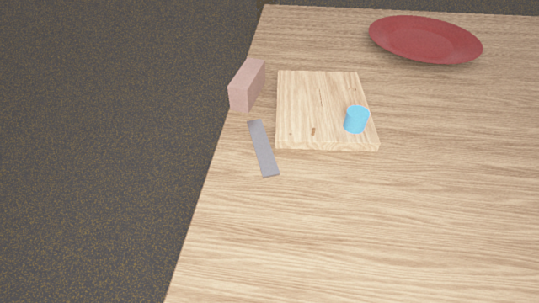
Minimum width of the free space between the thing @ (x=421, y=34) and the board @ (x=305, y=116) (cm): 12.2 centimeters
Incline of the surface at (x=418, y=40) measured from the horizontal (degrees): 0°
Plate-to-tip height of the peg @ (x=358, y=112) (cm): 2.9 centimeters
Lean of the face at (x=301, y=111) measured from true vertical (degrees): 90°
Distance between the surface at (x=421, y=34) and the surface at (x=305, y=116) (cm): 46.5 centimeters
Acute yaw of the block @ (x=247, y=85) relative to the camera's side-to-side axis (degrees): 73°
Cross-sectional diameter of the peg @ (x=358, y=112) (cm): 3.3 centimeters
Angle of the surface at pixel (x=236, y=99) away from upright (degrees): 0°
